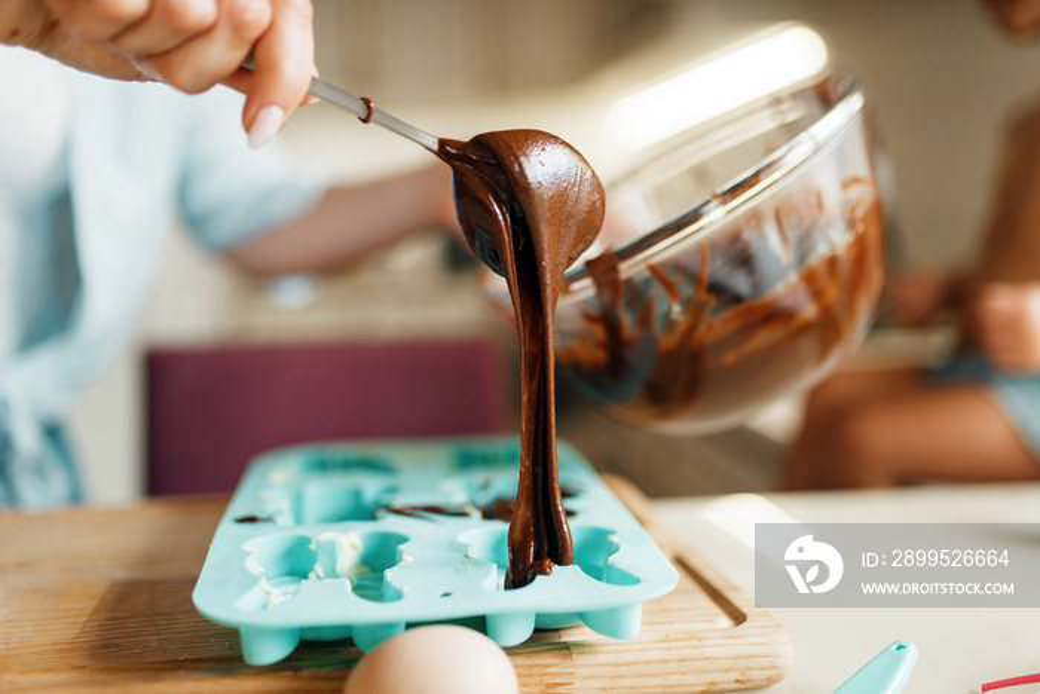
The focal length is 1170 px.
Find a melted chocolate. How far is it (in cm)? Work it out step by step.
Location: (532, 256)
Edge pixels: (519, 131), (546, 572)
Size in the image = sqrt((546 - 519)^2 + (572 - 131)^2) = 442 px
Real size: about 15.6 cm
Depth = focal length * real size / size in the image = 1170 * 15.6 / 442 = 41.3 cm
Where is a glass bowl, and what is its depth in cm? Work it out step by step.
Location: (730, 265)
Edge pixels: (599, 404), (863, 95)
Size in the image = sqrt((863 - 599)^2 + (404 - 95)^2) = 406 px
Real size: about 17.2 cm
Depth = focal length * real size / size in the image = 1170 * 17.2 / 406 = 49.6 cm
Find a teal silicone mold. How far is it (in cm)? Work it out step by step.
Location: (421, 559)
Edge pixels: (211, 546), (666, 559)
Size in the image = sqrt((666 - 211)^2 + (559 - 546)^2) = 455 px
Real size: about 16.9 cm
Depth = focal length * real size / size in the image = 1170 * 16.9 / 455 = 43.5 cm
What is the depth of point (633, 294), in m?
0.473
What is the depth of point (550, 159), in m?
0.411
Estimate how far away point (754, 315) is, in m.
0.487
